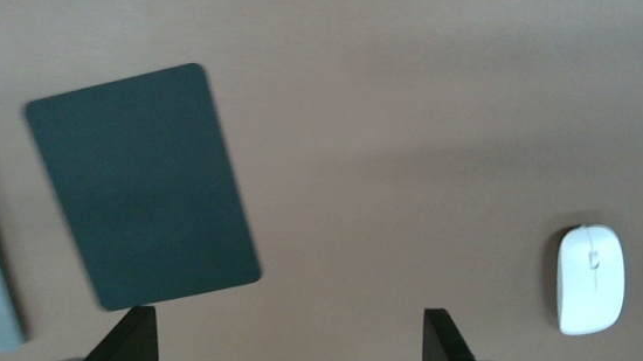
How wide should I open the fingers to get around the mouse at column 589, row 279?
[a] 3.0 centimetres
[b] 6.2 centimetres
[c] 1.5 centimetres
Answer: b
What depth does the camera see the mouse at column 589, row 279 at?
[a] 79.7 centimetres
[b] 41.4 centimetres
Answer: b
